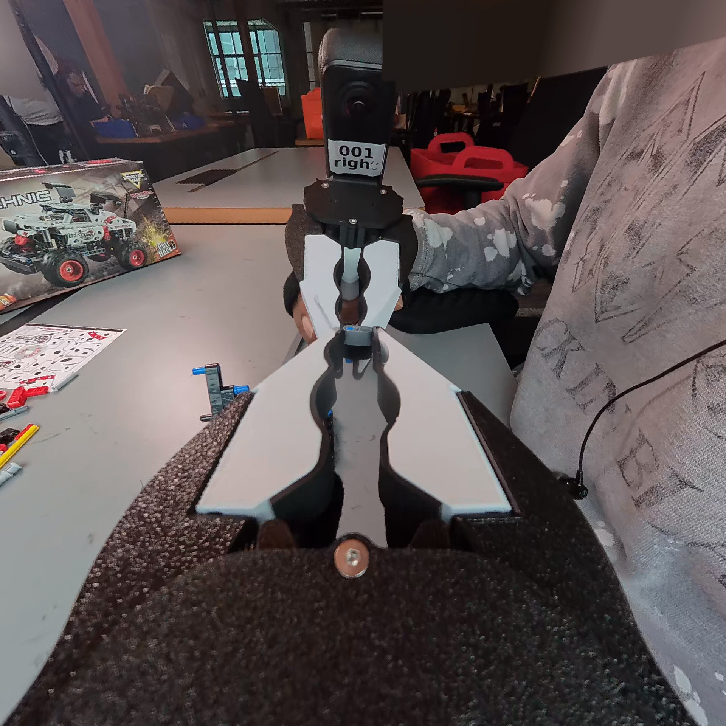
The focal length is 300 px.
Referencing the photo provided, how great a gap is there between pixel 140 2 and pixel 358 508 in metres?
5.278

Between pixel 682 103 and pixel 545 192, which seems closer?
pixel 682 103

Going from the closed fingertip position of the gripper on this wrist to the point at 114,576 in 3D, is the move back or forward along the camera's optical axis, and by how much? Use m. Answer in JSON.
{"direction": "back", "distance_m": 0.100}

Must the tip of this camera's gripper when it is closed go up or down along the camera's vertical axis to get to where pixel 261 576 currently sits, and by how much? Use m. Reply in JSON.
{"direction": "down", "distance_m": 0.049}

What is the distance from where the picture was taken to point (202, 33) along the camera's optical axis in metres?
3.791

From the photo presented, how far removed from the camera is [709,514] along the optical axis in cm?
12.2

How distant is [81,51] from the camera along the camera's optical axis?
2.658 meters

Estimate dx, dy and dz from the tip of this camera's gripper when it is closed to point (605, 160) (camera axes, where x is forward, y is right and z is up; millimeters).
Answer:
(78, 183, 139)

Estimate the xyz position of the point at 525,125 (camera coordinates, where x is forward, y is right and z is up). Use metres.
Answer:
(1.037, 0.552, 0.808)

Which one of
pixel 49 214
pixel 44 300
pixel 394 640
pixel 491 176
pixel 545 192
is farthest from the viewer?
pixel 491 176

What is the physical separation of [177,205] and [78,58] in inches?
143.58

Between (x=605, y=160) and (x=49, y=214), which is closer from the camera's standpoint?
(x=605, y=160)

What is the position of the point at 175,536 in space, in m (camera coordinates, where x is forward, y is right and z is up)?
(0.058, -0.036, -0.033)

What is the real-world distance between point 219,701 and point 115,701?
0.042 ft

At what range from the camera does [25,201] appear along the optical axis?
14.98 inches

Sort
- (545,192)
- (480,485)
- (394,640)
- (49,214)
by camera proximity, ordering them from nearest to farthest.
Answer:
1. (394,640)
2. (480,485)
3. (545,192)
4. (49,214)

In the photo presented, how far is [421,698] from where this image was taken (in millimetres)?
38

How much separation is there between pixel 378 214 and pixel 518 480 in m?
0.202

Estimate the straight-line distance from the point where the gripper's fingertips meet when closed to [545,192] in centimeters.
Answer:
28.7

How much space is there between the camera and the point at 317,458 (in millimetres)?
74

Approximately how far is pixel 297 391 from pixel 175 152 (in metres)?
3.667

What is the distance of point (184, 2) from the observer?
140.52 inches

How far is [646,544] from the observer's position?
0.464 feet

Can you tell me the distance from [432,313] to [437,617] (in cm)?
33.2

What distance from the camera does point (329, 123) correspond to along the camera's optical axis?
0.190 m

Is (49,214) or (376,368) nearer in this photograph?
(376,368)

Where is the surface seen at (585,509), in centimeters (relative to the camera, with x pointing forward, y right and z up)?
(17.2, 12.6, -8.3)
